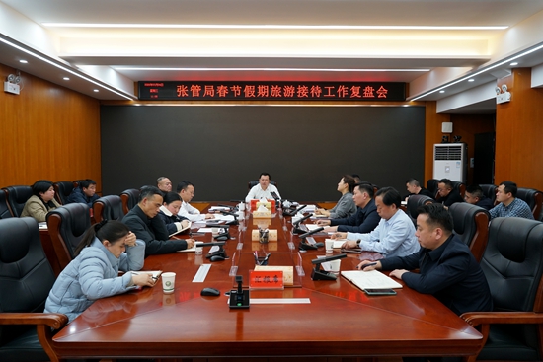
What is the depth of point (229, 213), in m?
4.320
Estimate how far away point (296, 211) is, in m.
4.973
